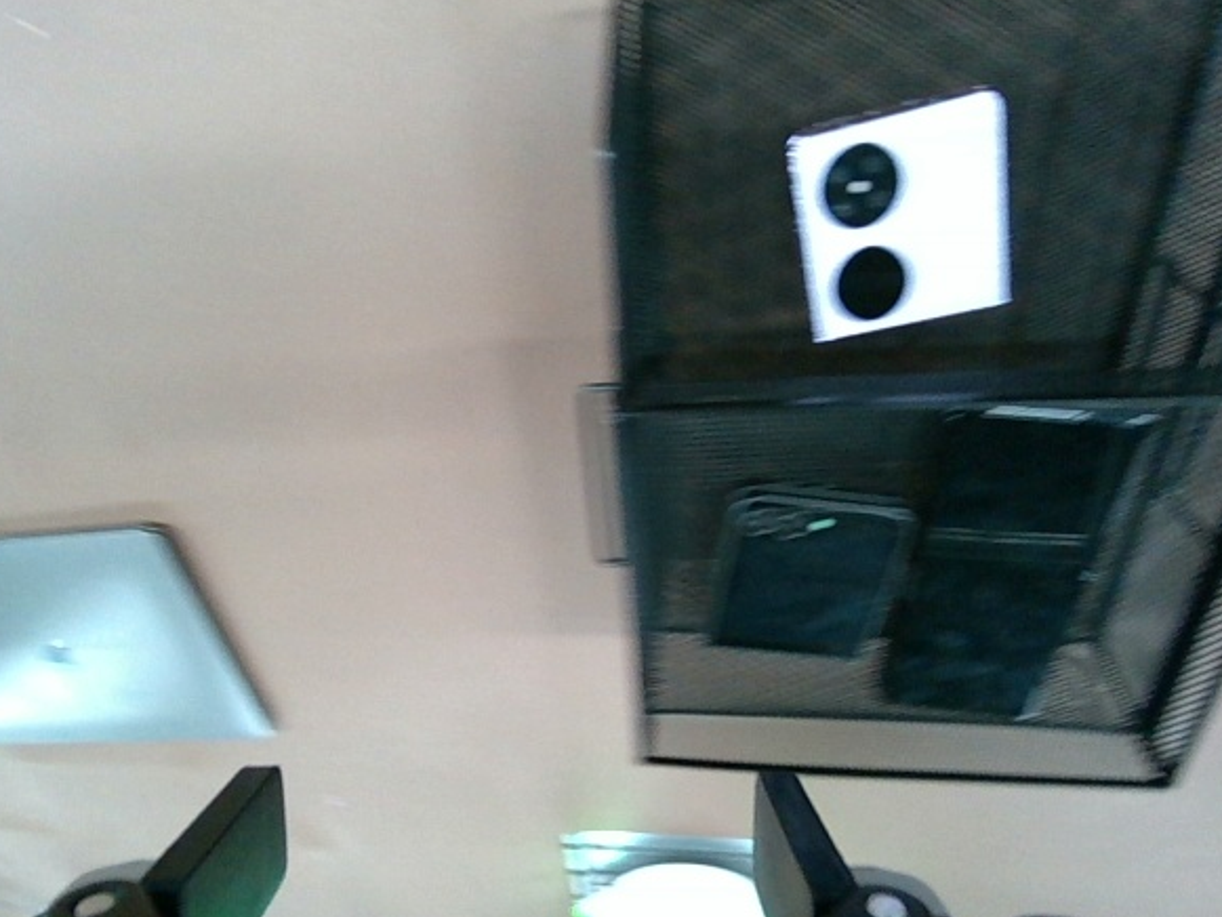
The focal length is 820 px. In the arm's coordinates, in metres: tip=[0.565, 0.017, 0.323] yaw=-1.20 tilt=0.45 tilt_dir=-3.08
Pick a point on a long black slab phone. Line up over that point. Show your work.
Long black slab phone: pixel (1000, 577)
Spot straight below the gripper: (615, 419)
Offset right in the image ~ 0.161 m
Offset up in the image ~ -0.067 m
Image right, in the arm's axes = (cos(yaw), sin(yaw)) = (cos(-1.20), sin(-1.20)) = (0.362, -0.932)
Image up, in the arm's axes = (-sin(yaw), cos(yaw)) = (0.932, 0.362)
Move = offset right * image right + offset up * image up = 0.161 * (0.362, -0.932) + (-0.067) * (0.932, 0.362) = (-0.004, -0.174) m
New position = tip + move = (0.565, 0.017) + (-0.004, -0.174) = (0.561, -0.157) m
Distance to move = sqrt((-0.004)**2 + (-0.174)**2) = 0.174 m
Lined up before the move (within 0.02 m)? 0.174 >= 0.02, so no
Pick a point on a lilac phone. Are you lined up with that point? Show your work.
Lilac phone: pixel (901, 213)
Spot straight below the gripper: (615, 419)
Offset right in the image ~ 0.105 m
Offset up in the image ~ 0.068 m
Image right, in the arm's axes = (cos(yaw), sin(yaw)) = (cos(-1.20), sin(-1.20)) = (0.362, -0.932)
Image up, in the arm's axes = (-sin(yaw), cos(yaw)) = (0.932, 0.362)
Move = offset right * image right + offset up * image up = 0.105 * (0.362, -0.932) + 0.068 * (0.932, 0.362) = (0.101, -0.073) m
New position = tip + move = (0.565, 0.017) + (0.101, -0.073) = (0.666, -0.056) m
Distance to move = sqrt(0.101**2 + (-0.073)**2) = 0.125 m
Lined up (within 0.02 m)? 0.125 >= 0.02, so no
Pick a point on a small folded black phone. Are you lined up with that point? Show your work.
Small folded black phone: pixel (810, 573)
Spot straight below the gripper: (615, 419)
Offset right in the image ~ 0.084 m
Offset up in the image ~ -0.073 m
Image right, in the arm's axes = (cos(yaw), sin(yaw)) = (cos(-1.20), sin(-1.20)) = (0.362, -0.932)
Image up, in the arm's axes = (-sin(yaw), cos(yaw)) = (0.932, 0.362)
Move = offset right * image right + offset up * image up = 0.084 * (0.362, -0.932) + (-0.073) * (0.932, 0.362) = (-0.038, -0.105) m
New position = tip + move = (0.565, 0.017) + (-0.038, -0.105) = (0.527, -0.088) m
Distance to move = sqrt((-0.038)**2 + (-0.105)**2) = 0.112 m
Lined up (within 0.02 m)? 0.112 >= 0.02, so no
